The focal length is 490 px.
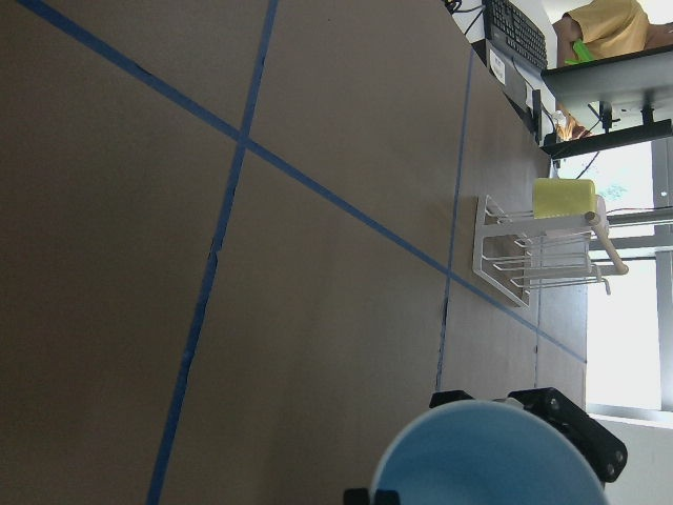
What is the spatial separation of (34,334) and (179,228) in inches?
4.72

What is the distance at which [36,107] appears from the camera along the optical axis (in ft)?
0.969

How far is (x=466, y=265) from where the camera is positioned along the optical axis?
2.473ft

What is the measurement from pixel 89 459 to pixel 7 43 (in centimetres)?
25.6

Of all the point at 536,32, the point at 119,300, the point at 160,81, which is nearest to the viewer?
the point at 119,300

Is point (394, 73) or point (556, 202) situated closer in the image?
point (394, 73)

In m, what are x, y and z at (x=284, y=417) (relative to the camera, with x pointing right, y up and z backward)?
(-0.047, -0.145, -0.438)

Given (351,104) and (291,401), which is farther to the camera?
(351,104)

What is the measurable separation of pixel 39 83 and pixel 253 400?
0.278m

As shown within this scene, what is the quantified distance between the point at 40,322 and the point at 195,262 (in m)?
0.114

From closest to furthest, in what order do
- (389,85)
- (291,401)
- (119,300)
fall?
(119,300) < (291,401) < (389,85)

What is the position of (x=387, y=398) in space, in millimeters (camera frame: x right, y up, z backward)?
(58, -165, -565)

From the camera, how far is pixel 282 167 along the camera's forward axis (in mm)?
456

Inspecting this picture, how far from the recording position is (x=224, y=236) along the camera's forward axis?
39.9cm

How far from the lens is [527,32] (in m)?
1.351

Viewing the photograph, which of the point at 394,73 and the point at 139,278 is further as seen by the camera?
the point at 394,73

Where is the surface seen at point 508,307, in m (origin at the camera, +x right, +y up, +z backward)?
(0.306, -0.094, -0.875)

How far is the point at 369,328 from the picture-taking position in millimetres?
546

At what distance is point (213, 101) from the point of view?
400 mm

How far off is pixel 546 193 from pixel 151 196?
23.51 inches

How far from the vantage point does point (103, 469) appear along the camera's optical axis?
312 mm

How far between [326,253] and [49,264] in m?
0.260

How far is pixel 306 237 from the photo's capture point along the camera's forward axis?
47.5 cm
